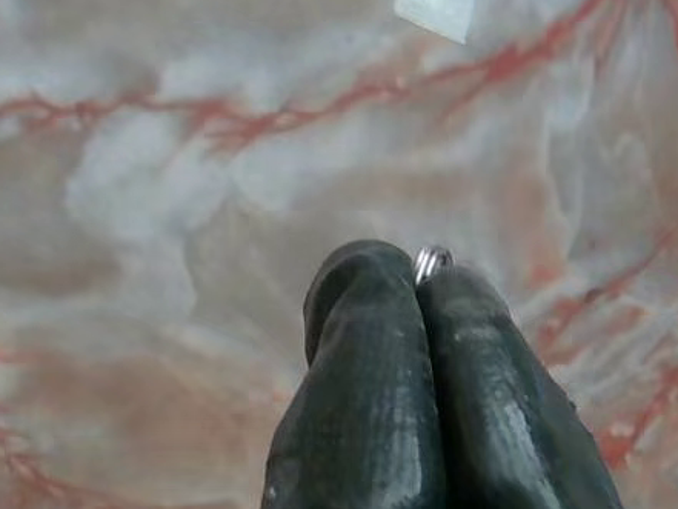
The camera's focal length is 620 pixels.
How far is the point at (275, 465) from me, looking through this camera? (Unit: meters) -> 0.062 m
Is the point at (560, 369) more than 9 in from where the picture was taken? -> yes
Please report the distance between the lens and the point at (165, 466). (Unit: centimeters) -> 31.1 cm
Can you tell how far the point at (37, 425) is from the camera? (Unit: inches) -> 10.8 in
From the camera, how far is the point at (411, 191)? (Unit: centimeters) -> 28.8 cm
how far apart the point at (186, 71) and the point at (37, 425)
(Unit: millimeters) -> 170 mm
